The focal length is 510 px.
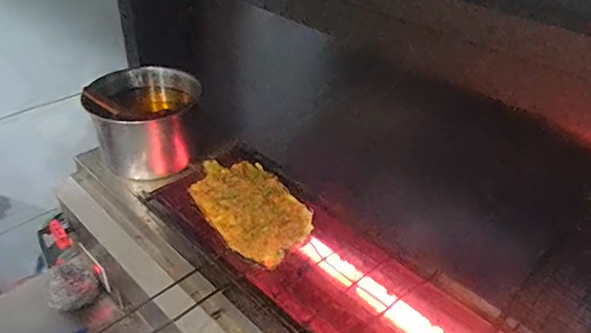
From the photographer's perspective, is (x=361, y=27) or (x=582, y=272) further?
(x=361, y=27)

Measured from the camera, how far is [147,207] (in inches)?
31.36

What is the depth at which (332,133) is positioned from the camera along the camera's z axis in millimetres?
1356

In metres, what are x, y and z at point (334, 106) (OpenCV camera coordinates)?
(0.101, -0.156, 1.319)

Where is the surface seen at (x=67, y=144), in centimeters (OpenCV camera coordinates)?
(-56.0, -5.3, 124.2)

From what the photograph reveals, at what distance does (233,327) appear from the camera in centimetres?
65.6

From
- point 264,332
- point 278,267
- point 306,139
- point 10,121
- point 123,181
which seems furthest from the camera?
point 306,139

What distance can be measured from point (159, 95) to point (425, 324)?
0.587 m

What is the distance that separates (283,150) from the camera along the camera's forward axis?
137.2cm

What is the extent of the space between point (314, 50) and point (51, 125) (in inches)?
25.41

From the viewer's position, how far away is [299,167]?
1393 millimetres

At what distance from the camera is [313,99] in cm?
131.4

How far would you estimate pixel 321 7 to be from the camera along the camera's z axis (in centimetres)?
110.9

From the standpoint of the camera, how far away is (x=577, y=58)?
1038 mm

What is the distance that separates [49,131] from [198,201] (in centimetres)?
62.7

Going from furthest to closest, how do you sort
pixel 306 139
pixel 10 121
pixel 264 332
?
1. pixel 306 139
2. pixel 10 121
3. pixel 264 332

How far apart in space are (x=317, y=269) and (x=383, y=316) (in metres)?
0.129

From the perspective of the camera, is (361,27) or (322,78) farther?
(322,78)

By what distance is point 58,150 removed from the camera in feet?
4.077

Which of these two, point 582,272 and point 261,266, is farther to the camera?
point 582,272

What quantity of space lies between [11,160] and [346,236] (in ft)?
2.921

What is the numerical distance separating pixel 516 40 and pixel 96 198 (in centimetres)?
90.8

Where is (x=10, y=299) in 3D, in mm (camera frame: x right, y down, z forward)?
(-517, 242, 917)
